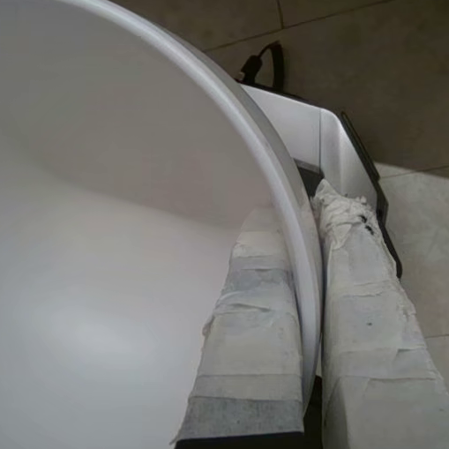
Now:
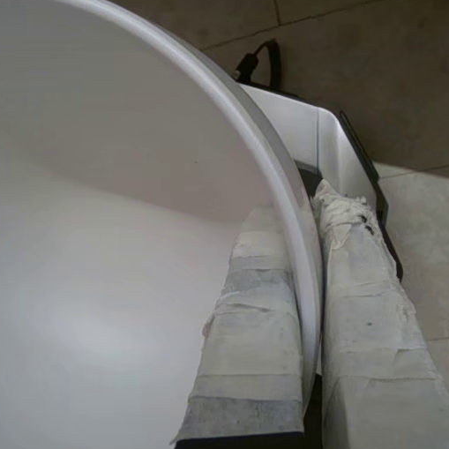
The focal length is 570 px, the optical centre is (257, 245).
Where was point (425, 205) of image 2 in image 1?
[424, 205]
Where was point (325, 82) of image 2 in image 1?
[326, 83]
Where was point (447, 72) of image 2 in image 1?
[447, 75]
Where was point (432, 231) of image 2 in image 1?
[431, 230]
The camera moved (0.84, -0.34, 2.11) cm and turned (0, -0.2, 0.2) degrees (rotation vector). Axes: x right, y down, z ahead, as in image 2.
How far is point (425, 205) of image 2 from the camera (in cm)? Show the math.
In image 1: (424, 205)
Lens distortion: small
Corrected for the turn = (424, 205) rotated by (0, 0.2, -0.2) degrees = (426, 204)
Disparity in x = 426 - 425 = 1 px, too small to triangulate
Depth by eye: about 112.0 cm
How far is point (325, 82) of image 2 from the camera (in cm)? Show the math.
In image 1: (326, 83)
Lens distortion: small
Corrected for the turn = (326, 83) rotated by (0, 0.2, -0.2) degrees = (327, 83)
Disparity in x = 327 - 325 = 2 px, too small to triangulate
Depth by eye: about 113.8 cm
